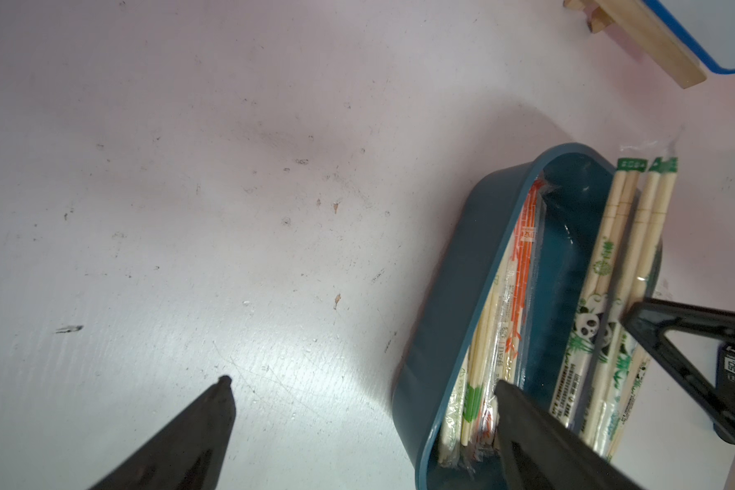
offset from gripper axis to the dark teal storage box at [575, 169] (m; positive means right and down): [+0.153, -0.044]
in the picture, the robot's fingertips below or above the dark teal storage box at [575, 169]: below
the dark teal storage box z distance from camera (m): 0.196
